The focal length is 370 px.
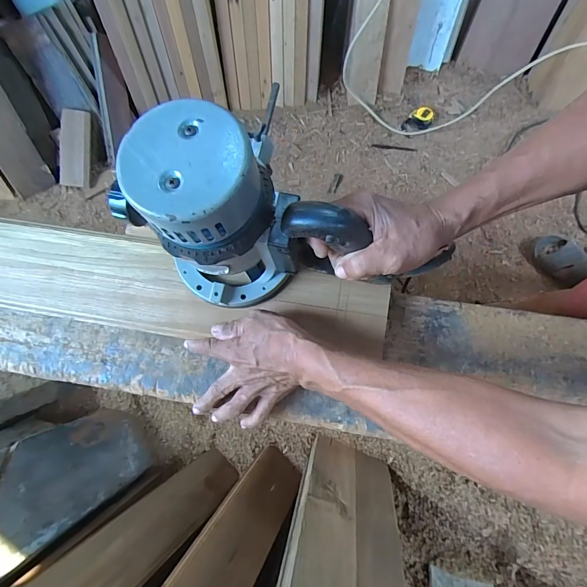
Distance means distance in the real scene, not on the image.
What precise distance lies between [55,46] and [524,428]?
1375mm

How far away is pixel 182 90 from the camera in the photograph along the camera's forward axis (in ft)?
3.787

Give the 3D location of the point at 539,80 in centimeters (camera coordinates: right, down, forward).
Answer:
(82.6, -71.3, 123.4)

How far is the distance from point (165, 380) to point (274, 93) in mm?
405

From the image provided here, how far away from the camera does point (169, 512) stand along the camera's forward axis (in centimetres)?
72.5

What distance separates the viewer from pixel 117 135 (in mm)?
1145

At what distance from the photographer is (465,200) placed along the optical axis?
34.1 centimetres

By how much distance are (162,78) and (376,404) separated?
117.8 centimetres

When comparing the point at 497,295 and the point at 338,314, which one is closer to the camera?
the point at 338,314

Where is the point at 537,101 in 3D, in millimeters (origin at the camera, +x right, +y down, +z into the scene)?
(821, -647, 1238)

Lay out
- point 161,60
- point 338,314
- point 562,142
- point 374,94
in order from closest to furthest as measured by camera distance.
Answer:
point 562,142 < point 338,314 < point 161,60 < point 374,94

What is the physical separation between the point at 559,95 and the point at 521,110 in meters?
0.120

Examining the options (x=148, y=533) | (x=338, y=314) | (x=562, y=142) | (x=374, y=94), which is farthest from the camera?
(x=374, y=94)

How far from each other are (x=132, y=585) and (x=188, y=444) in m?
0.369

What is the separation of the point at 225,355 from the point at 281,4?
105.7 cm

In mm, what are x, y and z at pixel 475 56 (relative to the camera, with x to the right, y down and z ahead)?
(644, -837, 1302)

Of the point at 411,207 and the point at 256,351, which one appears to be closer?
the point at 411,207

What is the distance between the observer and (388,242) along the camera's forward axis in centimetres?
33.3

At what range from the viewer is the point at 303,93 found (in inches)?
48.64

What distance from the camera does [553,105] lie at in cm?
121.7

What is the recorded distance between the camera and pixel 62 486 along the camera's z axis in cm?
70.7

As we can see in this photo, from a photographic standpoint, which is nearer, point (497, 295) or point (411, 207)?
point (411, 207)

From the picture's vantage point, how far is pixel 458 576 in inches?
28.90
